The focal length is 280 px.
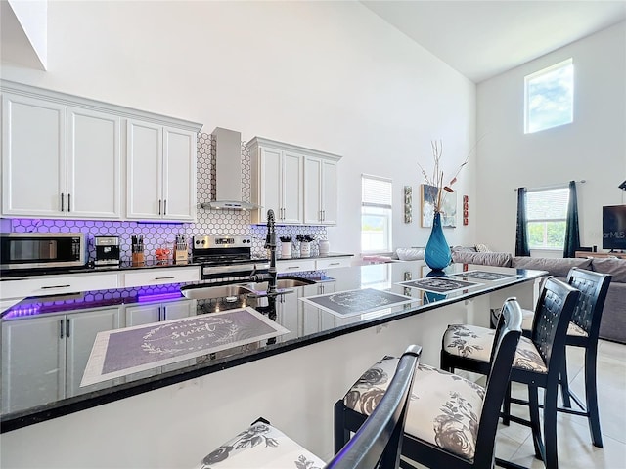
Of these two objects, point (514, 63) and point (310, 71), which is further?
point (514, 63)

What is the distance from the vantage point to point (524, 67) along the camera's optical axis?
6.68m

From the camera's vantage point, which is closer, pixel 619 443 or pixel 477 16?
pixel 619 443

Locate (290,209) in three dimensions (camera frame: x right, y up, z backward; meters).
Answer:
(-0.31, 0.34, -3.79)

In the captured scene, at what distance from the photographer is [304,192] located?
12.8ft

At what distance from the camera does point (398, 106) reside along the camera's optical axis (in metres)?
5.64

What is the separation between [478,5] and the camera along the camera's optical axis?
487cm

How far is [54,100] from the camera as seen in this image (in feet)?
7.68

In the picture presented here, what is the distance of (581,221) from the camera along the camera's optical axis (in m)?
5.79

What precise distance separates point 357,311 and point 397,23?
21.0 ft

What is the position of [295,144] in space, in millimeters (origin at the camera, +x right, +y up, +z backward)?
(-259, 1368, -4207)

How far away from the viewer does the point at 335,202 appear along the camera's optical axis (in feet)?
14.0

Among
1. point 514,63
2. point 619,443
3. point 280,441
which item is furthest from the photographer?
point 514,63

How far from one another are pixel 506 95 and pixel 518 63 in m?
0.70

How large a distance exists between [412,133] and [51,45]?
223 inches

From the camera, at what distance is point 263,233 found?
3914mm

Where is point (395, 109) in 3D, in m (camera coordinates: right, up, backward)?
(1.66, 2.51, -5.59)

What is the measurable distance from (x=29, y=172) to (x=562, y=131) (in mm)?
8858

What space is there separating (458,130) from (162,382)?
8.18 metres

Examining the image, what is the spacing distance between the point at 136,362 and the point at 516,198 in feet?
27.1

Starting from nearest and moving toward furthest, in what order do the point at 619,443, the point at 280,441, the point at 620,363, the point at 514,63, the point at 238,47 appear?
the point at 280,441
the point at 619,443
the point at 620,363
the point at 238,47
the point at 514,63

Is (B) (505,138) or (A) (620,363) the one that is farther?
(B) (505,138)

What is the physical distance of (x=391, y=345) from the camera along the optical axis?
151cm
